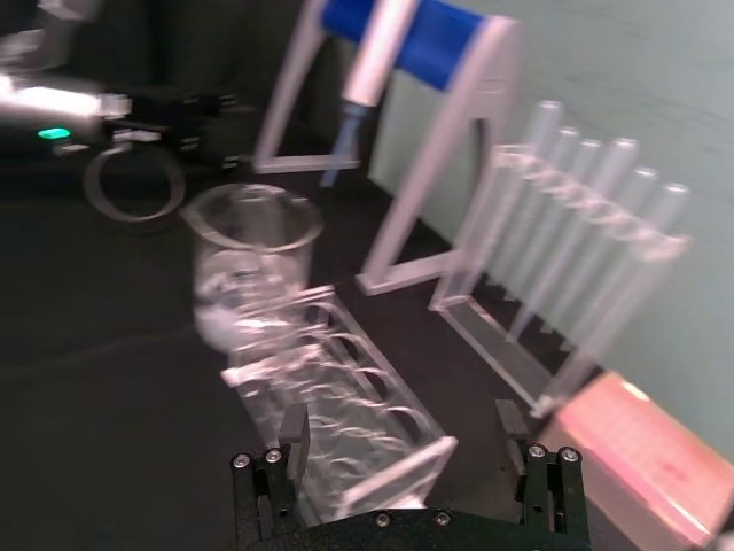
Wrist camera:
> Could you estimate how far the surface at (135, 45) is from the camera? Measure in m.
0.762 meters
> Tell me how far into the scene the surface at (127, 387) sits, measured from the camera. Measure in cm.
34.1 centimeters
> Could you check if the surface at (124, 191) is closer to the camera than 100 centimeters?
yes
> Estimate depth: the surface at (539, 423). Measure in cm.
39.1 centimeters
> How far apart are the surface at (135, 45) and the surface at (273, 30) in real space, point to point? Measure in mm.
250 millimeters
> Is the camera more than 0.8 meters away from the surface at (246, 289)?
no
